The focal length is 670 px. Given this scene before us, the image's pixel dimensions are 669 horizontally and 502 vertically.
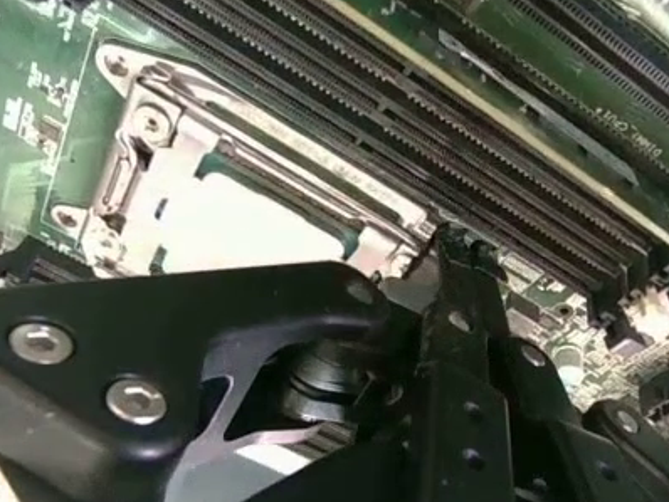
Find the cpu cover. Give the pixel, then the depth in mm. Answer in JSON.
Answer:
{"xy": [145, 128], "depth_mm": 160}

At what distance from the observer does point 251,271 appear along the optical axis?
0.103 m

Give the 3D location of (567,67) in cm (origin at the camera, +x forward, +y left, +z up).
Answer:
(13.4, -4.7, 3.7)

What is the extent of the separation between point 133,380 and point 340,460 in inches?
1.01

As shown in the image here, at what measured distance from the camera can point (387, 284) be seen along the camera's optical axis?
12.9 centimetres

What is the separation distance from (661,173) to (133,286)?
0.114m

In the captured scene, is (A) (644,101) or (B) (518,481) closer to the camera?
(B) (518,481)

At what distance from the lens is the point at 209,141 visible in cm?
15.9

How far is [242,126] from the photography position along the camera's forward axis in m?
0.159

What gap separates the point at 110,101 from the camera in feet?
0.547

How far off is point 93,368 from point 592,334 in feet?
0.474

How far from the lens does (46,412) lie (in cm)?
6.7

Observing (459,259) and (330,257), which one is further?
(330,257)

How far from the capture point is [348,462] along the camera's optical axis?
7.9 cm

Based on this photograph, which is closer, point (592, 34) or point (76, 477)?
point (76, 477)

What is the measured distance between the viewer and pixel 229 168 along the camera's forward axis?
16.5 cm

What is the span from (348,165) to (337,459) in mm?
93

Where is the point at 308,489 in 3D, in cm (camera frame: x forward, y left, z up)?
(7.3, 0.3, -2.7)
